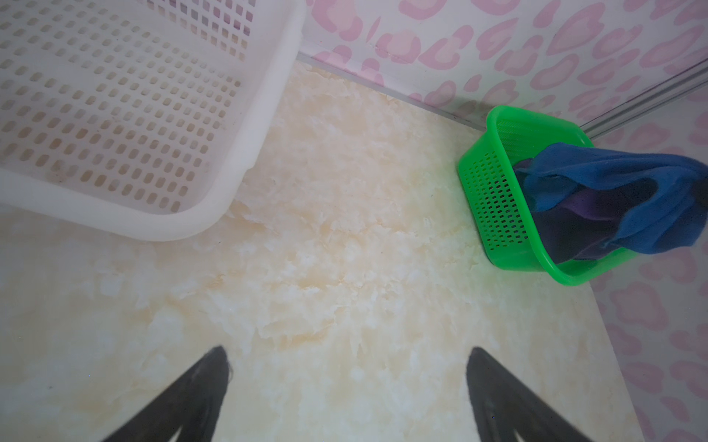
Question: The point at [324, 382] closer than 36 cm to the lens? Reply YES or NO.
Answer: YES.

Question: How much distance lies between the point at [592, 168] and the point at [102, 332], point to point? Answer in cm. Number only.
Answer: 53.3

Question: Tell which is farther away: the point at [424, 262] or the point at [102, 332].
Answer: point at [424, 262]

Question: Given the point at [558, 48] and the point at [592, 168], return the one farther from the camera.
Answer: point at [558, 48]

